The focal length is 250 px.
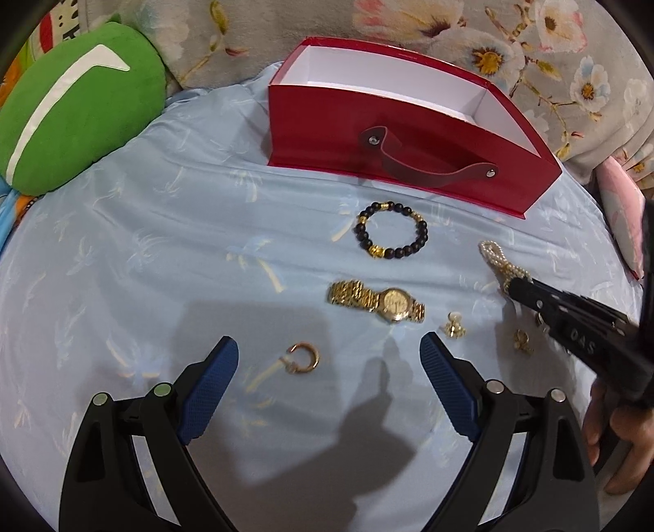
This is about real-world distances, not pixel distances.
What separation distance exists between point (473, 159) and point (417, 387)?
0.21 m

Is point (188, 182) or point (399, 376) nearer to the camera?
point (399, 376)

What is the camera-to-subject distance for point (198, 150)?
242 millimetres

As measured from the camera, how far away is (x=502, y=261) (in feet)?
0.64

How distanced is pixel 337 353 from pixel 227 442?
81 millimetres

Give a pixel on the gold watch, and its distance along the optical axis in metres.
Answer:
[378, 300], 0.157 metres

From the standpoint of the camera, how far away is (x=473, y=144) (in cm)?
18.8

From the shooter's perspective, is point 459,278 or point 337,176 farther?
point 337,176

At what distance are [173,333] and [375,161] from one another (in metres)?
0.22

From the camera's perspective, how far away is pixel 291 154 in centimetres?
23.0

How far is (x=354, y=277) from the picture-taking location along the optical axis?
0.17 metres

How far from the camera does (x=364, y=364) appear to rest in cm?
13.6

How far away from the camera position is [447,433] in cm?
11.2

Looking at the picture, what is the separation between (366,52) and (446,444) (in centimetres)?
48.4

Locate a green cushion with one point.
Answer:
[74, 110]

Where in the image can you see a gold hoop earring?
(303, 360)

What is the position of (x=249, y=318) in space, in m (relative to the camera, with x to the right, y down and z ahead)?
(-0.046, 0.032, 0.144)

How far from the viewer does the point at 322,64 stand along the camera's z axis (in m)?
0.32

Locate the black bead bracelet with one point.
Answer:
(393, 228)

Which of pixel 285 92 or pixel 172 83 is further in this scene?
pixel 172 83

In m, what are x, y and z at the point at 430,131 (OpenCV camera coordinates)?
(0.092, -0.119, 0.186)
